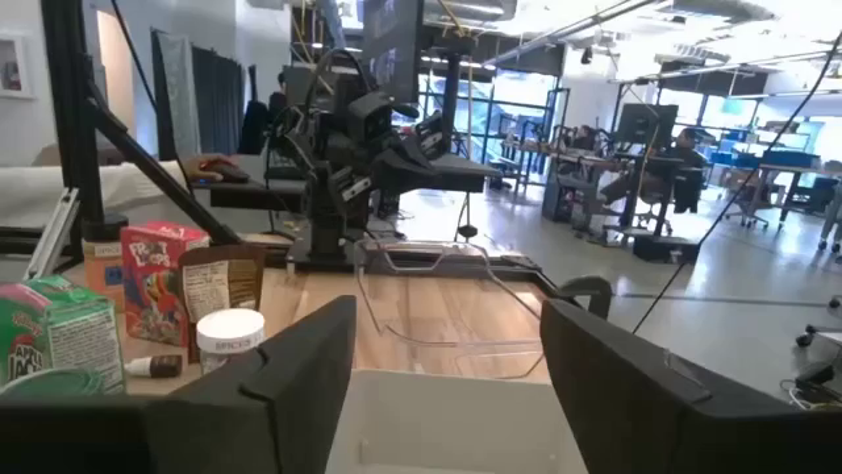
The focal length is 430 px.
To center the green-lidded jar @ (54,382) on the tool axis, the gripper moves 23.6 cm left and 11.9 cm down.
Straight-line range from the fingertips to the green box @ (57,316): 27.8 cm.
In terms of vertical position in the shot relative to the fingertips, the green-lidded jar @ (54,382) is further down.
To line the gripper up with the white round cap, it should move 13.9 cm left and 10.4 cm down.
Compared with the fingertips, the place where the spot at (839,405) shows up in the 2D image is lower.
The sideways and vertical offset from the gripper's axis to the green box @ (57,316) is 23.2 cm left and 8.0 cm down.
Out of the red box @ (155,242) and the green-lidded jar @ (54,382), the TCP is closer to the green-lidded jar.
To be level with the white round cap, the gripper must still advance 15.4 cm.
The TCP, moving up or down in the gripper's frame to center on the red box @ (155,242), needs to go 9.8 cm down.
